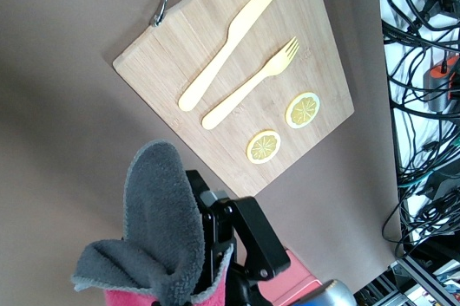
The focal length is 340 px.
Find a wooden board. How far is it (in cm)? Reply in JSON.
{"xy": [168, 55], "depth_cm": 38.1}
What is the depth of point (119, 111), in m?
0.404
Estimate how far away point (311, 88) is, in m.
0.499
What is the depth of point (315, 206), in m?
0.734
